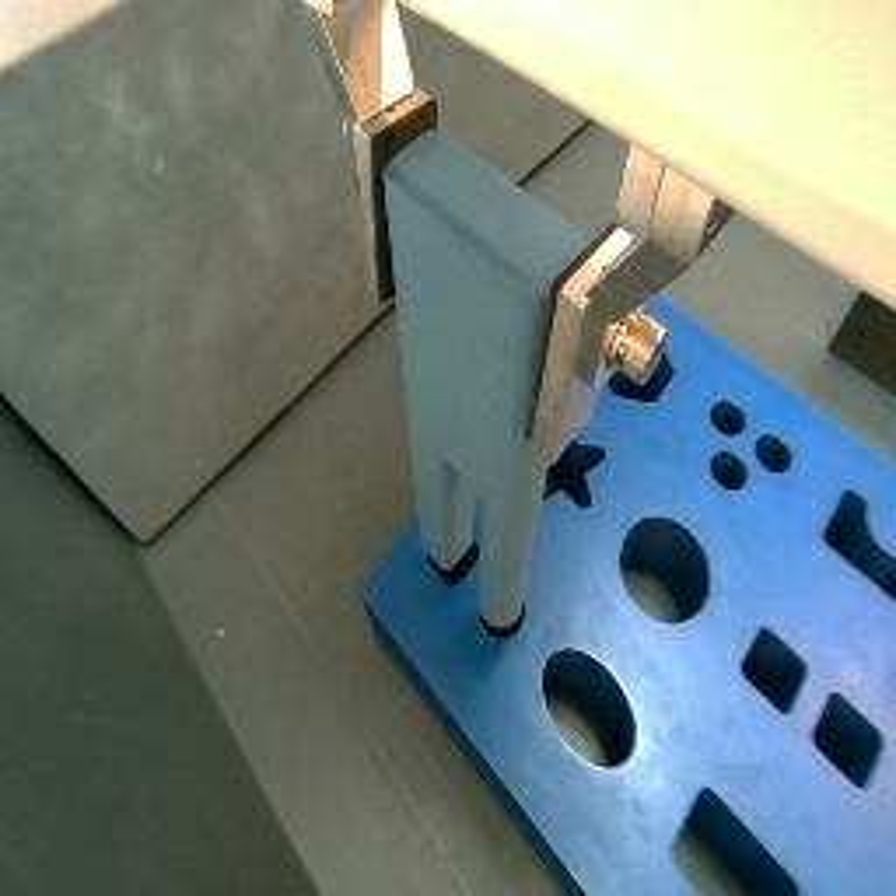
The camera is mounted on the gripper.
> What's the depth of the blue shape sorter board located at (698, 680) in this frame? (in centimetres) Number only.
24.3
